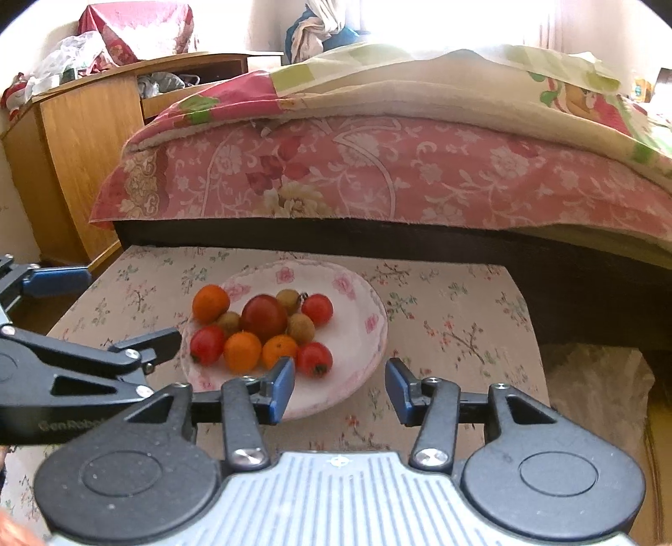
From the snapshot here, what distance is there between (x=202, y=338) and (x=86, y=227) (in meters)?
0.737

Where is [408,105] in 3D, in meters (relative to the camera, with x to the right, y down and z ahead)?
(0.074, -0.197, 0.283)

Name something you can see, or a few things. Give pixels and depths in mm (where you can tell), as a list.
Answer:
- low table (454, 319): 292 mm
- bed (378, 168): 316 mm
- wooden cabinet (84, 139)
- fruits (263, 332): 260 mm
- flowered plate (370, 332): 265 mm

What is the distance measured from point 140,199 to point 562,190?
567 millimetres

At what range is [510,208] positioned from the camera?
28.8cm

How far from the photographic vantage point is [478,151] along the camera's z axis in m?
0.280

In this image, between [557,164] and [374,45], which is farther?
[374,45]

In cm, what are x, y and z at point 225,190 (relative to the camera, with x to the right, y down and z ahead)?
(-14.5, -13.0, 36.7)

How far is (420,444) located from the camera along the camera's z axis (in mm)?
63

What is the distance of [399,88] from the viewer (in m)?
0.272

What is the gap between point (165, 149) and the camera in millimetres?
371

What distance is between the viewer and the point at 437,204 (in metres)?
0.311

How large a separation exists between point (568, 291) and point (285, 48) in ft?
9.322

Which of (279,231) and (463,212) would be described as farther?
(279,231)

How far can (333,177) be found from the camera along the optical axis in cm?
33.0

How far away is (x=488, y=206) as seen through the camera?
29.4 centimetres

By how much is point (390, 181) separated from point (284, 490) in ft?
1.037
